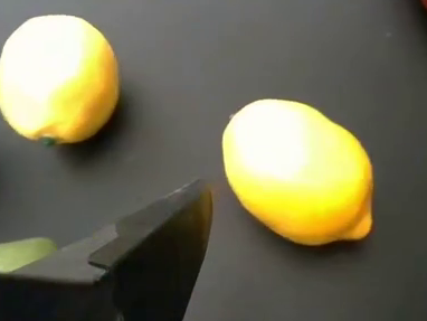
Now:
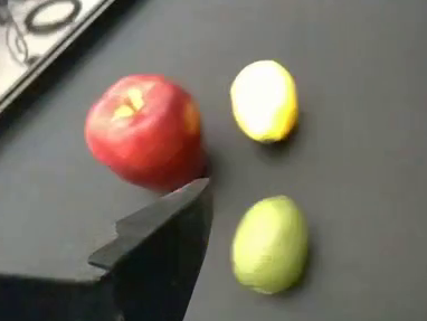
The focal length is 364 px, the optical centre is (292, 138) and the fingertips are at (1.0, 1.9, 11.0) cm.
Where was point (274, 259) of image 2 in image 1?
out of view
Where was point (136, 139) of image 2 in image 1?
out of view
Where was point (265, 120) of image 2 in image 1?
[41, 104]
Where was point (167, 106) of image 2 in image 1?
out of view
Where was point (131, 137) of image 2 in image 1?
out of view
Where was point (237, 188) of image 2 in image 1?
[0, 209]
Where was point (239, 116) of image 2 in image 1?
[2, 98]
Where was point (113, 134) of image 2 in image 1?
out of view
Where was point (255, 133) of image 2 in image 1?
[25, 127]
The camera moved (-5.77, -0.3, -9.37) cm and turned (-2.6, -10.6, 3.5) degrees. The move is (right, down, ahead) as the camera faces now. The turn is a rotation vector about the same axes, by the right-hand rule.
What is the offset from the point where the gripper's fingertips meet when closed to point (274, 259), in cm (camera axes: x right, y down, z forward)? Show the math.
Match in image 1: out of view, so can't triangulate
Estimated depth ≈ 20.7 cm
Right of the camera = (x − centre x) × depth ÷ focal length = (274 − 292) × 20.7 ÷ 364 = -1.0 cm
Down from the camera = (y − centre y) × depth ÷ focal length = (259 − 138) × 20.7 ÷ 364 = 6.9 cm
Offset = (right, down, depth) − fingertips = (-1.0, 6.9, 20.7) − (1.0, 1.9, 11.0) = (-2.0, 5.0, 9.7) cm
Is that point where the fingertips would close? no
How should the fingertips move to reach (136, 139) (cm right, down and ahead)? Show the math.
Match in image 1: out of view, so can't triangulate
Estimated depth ≈ 22.3 cm
Right of the camera = (x − centre x) × depth ÷ focal length = (136 − 292) × 22.3 ÷ 364 = -9.6 cm
Down from the camera = (y − centre y) × depth ÷ focal length = (139 − 138) × 22.3 ÷ 364 = 0.1 cm
Offset = (right, down, depth) − fingertips = (-9.6, 0.1, 22.3) − (1.0, 1.9, 11.0) = (-10.6, -1.8, 11.3) cm
Is that point where the fingertips would close? no
